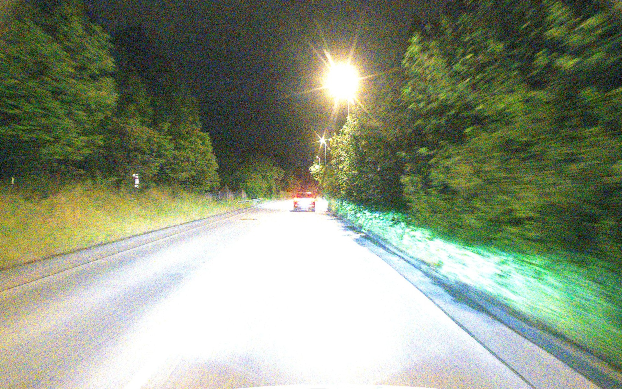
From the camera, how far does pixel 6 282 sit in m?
8.95

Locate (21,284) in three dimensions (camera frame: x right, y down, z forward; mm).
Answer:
(-5052, 1519, 8983)

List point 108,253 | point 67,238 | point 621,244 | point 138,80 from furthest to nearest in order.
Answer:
1. point 138,80
2. point 108,253
3. point 67,238
4. point 621,244

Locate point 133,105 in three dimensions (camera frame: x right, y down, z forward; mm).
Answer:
(-7549, -3392, 21610)

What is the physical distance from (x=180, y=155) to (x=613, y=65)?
77.9ft

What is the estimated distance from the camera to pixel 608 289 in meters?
5.61

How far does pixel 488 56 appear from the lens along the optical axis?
400 inches

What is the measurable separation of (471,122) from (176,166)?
22041 mm

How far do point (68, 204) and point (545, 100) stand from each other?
46.4 ft

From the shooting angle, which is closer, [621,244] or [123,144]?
[621,244]

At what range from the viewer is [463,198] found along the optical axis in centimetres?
705

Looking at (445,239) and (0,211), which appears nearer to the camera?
(445,239)

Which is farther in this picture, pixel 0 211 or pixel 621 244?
pixel 0 211

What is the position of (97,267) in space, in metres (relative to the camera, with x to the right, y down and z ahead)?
(-4.57, 1.52, 10.92)

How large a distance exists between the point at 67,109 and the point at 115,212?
5500mm

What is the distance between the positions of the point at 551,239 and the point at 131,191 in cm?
1832

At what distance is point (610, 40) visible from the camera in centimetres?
654

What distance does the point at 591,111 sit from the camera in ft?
20.7

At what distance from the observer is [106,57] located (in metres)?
14.3

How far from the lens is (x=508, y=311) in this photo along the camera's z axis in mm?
6418

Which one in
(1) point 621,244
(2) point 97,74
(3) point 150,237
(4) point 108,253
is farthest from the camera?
(3) point 150,237

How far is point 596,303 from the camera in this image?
4.90 m

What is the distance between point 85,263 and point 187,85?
2135 cm
